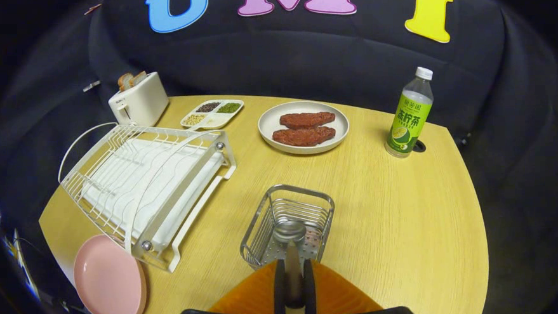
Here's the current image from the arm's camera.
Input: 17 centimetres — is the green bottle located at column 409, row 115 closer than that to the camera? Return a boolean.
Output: False
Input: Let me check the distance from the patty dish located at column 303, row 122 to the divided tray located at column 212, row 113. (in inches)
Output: It's about 9.9 inches.
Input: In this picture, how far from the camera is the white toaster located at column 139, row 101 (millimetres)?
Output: 476 millimetres.
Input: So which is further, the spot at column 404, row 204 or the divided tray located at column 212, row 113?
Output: The farther one is the divided tray located at column 212, row 113.
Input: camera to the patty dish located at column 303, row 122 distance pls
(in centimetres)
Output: Somewhere near 45.5 centimetres.
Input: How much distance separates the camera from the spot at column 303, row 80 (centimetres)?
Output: Depth: 62.9 centimetres.
